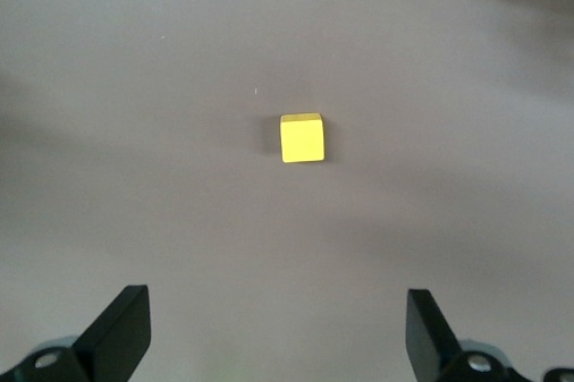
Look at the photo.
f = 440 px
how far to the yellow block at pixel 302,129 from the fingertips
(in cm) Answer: Roughly 36.0 cm.
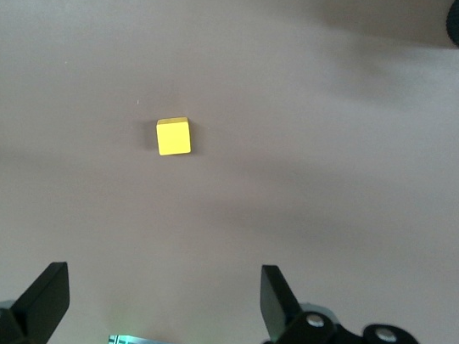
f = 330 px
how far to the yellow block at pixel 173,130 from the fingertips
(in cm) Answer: Roughly 35.9 cm.
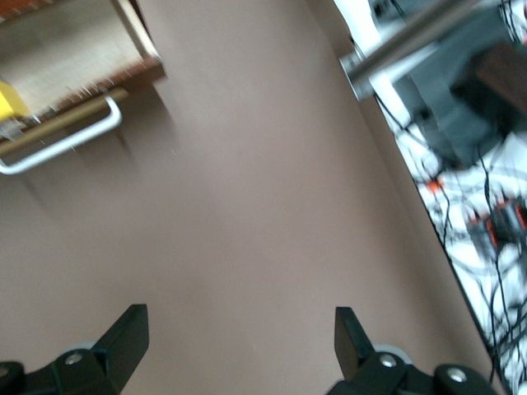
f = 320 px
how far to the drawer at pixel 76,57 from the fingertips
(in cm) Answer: Roughly 44.5 cm.
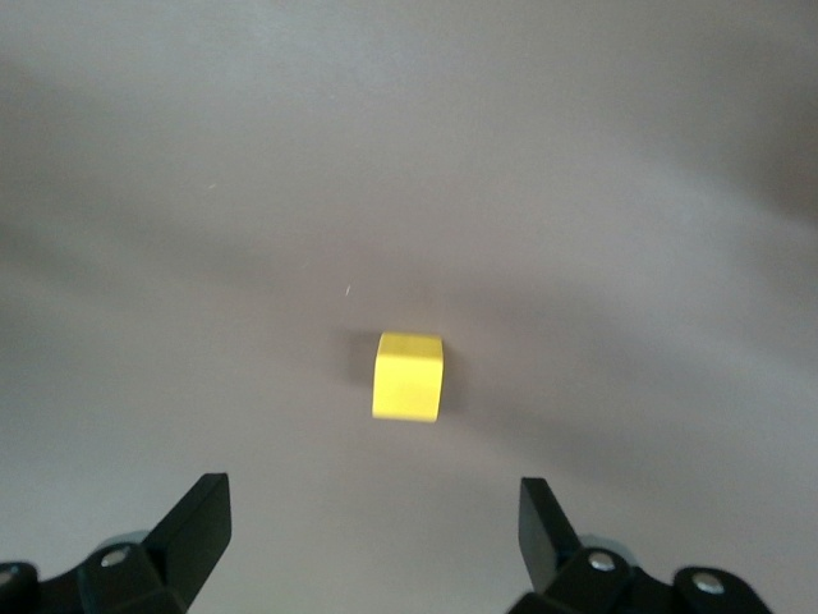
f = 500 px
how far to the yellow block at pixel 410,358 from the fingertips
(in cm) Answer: Roughly 20.0 cm.
